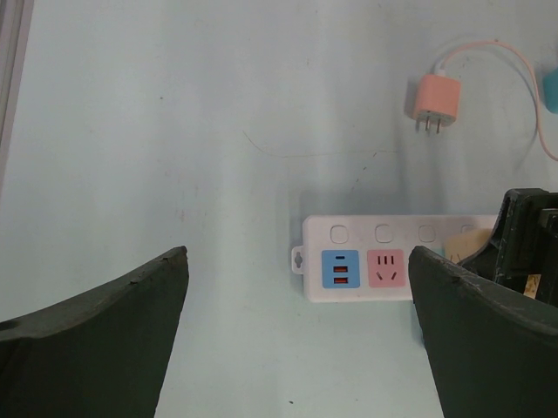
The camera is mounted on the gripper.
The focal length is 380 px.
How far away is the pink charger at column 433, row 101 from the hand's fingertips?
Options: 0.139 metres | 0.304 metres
0.304 metres
